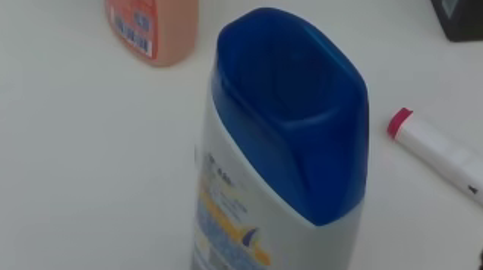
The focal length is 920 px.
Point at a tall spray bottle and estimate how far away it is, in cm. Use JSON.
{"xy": [275, 184], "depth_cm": 26.2}
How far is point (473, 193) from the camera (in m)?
0.421
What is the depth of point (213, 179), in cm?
28.7
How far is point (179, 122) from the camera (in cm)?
44.2
